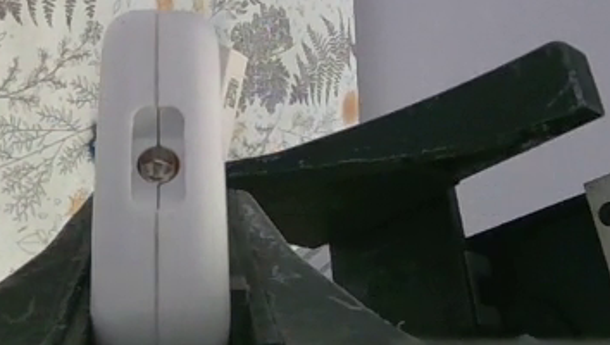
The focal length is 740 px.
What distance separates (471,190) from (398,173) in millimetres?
716

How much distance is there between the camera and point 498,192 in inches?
34.94

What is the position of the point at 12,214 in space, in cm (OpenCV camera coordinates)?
(-19.4, 2.9, 47.2)

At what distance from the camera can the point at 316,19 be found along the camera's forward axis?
80.1 centimetres

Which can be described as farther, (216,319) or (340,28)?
(340,28)

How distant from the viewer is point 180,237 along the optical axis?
94 millimetres

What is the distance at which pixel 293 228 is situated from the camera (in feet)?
0.75

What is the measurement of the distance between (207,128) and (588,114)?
0.402 feet

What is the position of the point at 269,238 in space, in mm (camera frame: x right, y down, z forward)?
(-6, 10, 113)

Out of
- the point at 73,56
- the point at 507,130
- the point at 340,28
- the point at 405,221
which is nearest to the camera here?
the point at 507,130

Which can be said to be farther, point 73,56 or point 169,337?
point 73,56

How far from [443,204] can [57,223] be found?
1.174ft

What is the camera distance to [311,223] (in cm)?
22.7

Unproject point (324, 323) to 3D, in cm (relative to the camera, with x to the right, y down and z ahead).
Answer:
(0.2, 1.6, 8.3)

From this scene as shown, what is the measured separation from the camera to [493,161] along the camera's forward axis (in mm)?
203

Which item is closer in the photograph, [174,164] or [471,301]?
[174,164]

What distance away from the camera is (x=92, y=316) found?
0.294 feet

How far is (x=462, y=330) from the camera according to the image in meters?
0.21

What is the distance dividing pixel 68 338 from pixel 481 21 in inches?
31.91

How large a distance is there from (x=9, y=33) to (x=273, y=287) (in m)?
0.42

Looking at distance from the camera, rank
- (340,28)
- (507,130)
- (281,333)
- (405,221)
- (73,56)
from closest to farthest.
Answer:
(281,333) → (507,130) → (405,221) → (73,56) → (340,28)

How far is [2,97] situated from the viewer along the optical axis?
17.89 inches
